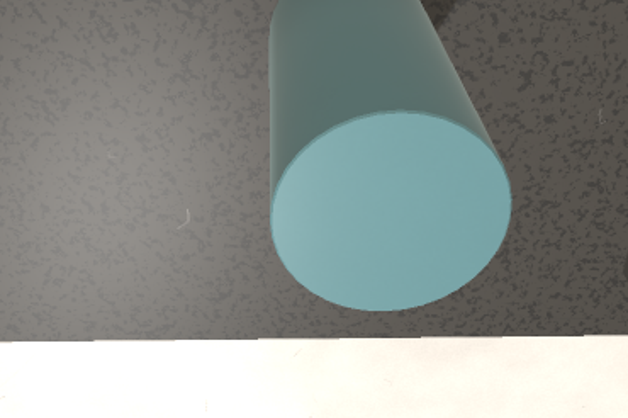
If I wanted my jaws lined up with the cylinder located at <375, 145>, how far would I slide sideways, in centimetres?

Right 1.2 cm

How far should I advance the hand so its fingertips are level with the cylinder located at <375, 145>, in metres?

0.010 m

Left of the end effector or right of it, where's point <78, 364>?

Left

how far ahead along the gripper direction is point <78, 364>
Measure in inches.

3.9 in

